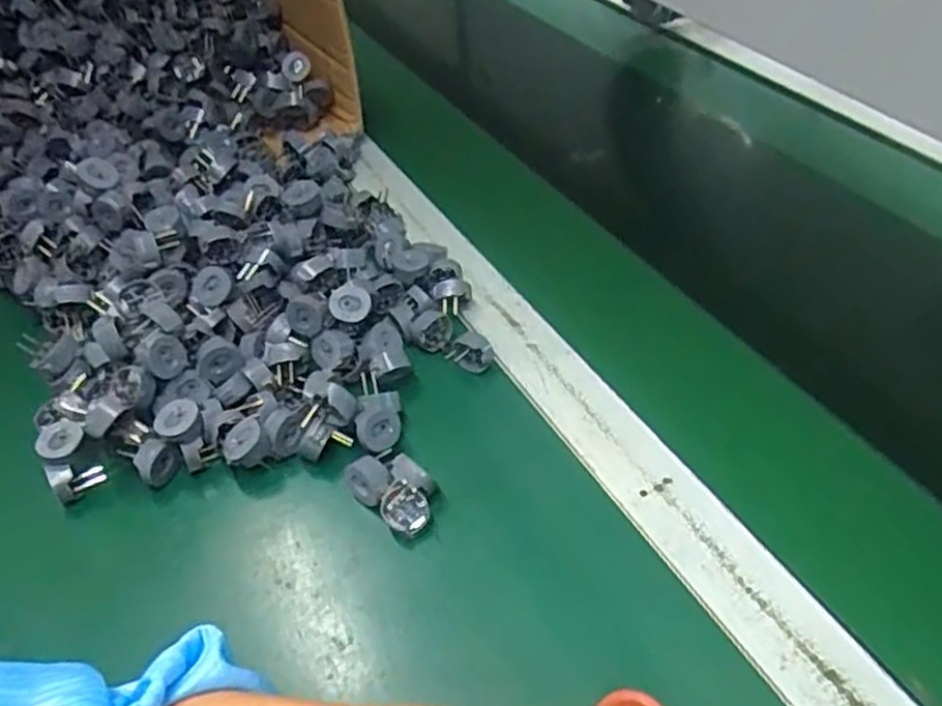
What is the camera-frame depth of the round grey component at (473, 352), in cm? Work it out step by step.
Edges: (454, 340), (492, 364)
Physical size across the view: about 3.1 cm
Size in the image = sqrt((492 - 454)^2 + (364 - 340)^2) = 45 px
Focal length: about 760 px
Depth = focal length * physical size / size in the image = 760 * 3.1 / 45 = 52.4 cm
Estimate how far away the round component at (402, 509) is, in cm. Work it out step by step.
Edges: (383, 495), (428, 525)
Physical size across the view: about 3.2 cm
Size in the image = sqrt((428 - 383)^2 + (525 - 495)^2) = 54 px
Depth = focal length * physical size / size in the image = 760 * 3.2 / 54 = 45.0 cm
